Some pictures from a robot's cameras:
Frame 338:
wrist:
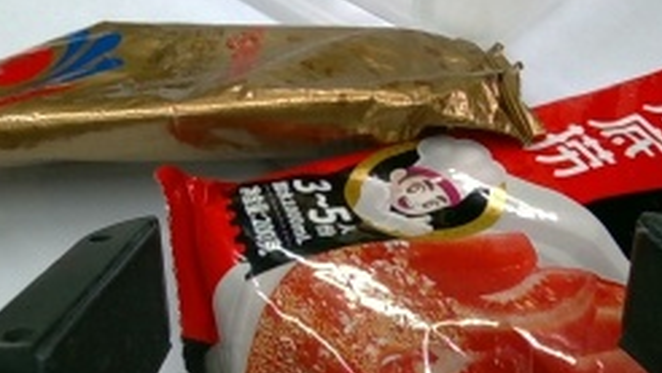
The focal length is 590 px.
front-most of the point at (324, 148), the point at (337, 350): the point at (337, 350)
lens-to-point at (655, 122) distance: 16.0 cm
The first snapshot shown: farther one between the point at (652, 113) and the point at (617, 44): the point at (617, 44)
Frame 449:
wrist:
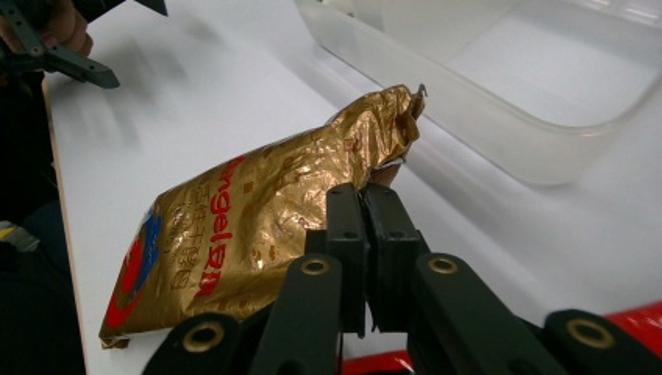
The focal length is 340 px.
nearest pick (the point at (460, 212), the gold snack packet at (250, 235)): the gold snack packet at (250, 235)
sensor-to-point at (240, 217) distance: 12.6 cm
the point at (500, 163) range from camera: 16.5 cm
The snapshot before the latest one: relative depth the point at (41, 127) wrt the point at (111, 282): 8.2 cm
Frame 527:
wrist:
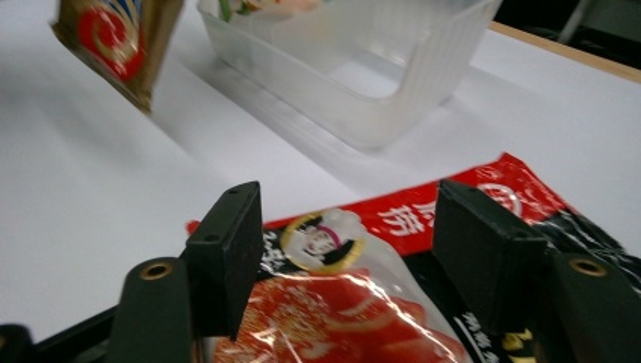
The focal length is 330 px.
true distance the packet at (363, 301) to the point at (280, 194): 10.8 cm
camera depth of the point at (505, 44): 35.9 cm
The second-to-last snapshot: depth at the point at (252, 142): 23.4 cm
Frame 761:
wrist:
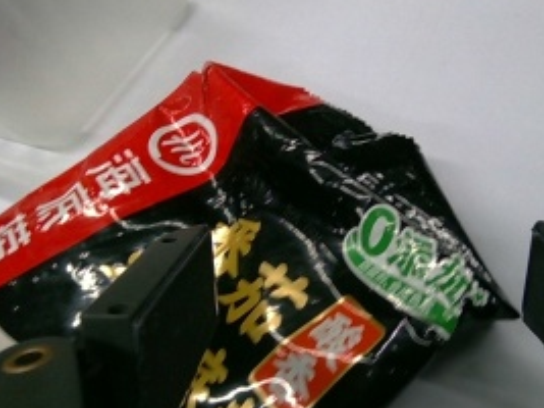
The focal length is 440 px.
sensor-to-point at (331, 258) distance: 11.7 cm
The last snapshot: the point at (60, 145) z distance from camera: 23.9 cm
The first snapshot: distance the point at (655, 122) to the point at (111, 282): 14.9 cm
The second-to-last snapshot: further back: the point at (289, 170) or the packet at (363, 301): the point at (289, 170)
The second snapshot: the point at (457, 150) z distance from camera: 18.4 cm
